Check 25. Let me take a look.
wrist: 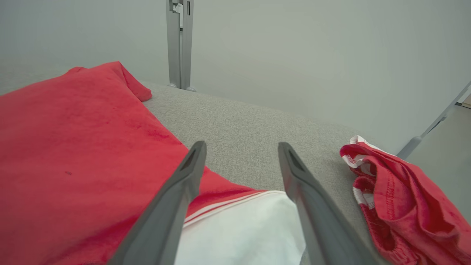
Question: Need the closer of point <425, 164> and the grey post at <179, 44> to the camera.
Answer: the grey post at <179, 44>

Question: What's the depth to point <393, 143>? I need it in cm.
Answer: approximately 75.6 cm

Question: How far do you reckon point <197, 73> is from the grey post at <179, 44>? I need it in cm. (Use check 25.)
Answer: approximately 10.7 cm

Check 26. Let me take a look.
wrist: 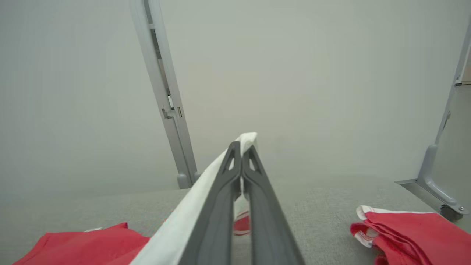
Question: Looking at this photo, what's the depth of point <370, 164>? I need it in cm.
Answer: approximately 71.5 cm

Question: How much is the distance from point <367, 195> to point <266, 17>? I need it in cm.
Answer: approximately 51.8 cm

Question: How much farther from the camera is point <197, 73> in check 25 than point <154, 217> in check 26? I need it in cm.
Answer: 29.3 cm

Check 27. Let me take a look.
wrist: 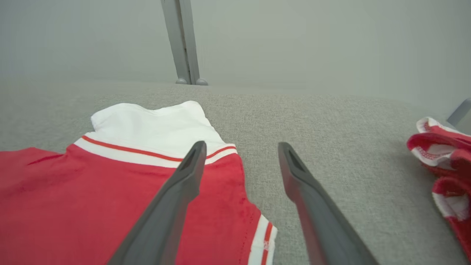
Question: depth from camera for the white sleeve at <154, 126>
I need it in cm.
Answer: approximately 21.0 cm

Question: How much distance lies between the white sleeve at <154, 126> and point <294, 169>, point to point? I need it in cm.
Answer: approximately 17.7 cm

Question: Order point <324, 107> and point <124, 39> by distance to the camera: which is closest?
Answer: point <324, 107>

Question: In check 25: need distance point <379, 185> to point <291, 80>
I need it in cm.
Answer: approximately 50.5 cm

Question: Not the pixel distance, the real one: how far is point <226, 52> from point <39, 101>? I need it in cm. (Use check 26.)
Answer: approximately 67.1 cm

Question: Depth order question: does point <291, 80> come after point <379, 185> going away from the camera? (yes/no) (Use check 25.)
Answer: yes

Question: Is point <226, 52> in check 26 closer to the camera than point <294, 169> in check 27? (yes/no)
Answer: no

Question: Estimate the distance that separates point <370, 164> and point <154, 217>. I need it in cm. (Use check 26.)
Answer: approximately 78.6 cm

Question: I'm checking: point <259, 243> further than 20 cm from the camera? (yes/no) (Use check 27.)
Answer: no

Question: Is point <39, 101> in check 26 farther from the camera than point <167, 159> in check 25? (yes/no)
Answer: yes

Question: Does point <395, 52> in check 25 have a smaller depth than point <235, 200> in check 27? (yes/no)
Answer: no

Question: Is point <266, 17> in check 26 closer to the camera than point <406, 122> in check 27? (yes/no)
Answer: no

